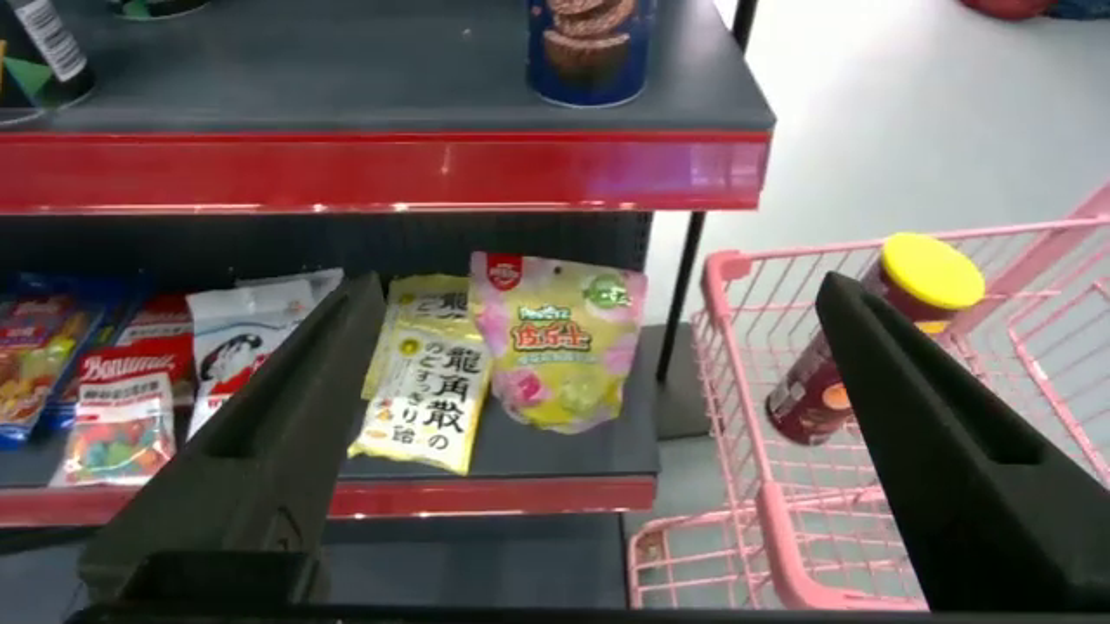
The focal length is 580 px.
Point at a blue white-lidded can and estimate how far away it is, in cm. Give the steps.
Location: (592, 33)
Endpoints: (529, 53), (647, 53)
Size in pixels = 647 − 529 = 118 px
Real size ≈ 5.7 cm
Distance from the camera = focal length × real size / size in pixels = 580 × 5.7 / 118 = 28.0 cm
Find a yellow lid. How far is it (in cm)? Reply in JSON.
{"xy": [930, 269], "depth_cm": 39.1}
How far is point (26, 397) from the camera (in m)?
0.628
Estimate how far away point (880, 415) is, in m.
0.102
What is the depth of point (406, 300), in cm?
72.9
